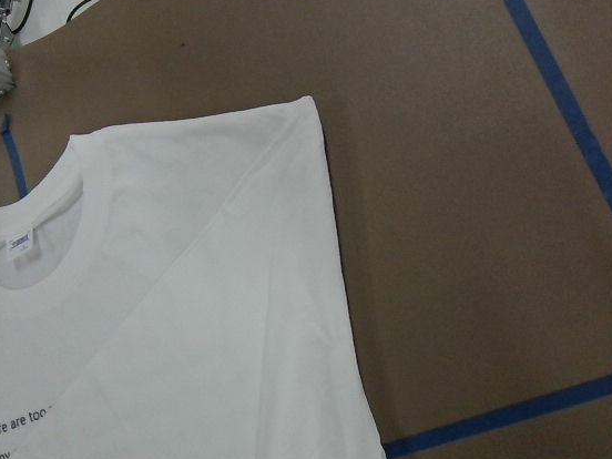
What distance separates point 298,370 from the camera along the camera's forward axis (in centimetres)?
33.3

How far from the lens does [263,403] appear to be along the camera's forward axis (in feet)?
1.12

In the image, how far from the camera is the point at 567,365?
28.5 cm

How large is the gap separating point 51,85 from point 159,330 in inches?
9.22

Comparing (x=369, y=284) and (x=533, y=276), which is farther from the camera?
(x=369, y=284)

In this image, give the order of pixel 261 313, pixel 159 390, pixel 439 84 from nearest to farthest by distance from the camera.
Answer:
1. pixel 439 84
2. pixel 261 313
3. pixel 159 390

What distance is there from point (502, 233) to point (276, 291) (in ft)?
0.48

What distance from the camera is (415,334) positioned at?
0.32m

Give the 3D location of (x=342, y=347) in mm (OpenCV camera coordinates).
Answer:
(23, 75, 324)

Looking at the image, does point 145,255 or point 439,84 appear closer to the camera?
point 439,84

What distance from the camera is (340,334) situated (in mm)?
325

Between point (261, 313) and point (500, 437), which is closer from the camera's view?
point (500, 437)

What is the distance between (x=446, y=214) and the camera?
12.39 inches

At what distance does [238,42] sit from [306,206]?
136mm

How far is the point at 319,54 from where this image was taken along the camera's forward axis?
35.3 centimetres

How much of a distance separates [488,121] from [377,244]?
0.10 meters

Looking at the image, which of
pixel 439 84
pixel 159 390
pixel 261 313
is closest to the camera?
pixel 439 84

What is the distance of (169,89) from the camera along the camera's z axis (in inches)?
15.51

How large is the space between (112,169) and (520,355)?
0.32m

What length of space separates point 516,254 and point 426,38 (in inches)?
5.78

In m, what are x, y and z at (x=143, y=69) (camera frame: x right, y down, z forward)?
(-0.129, -0.127, 0.404)

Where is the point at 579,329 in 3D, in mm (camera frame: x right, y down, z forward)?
(151, 55, 285)

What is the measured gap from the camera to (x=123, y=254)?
39.4 centimetres
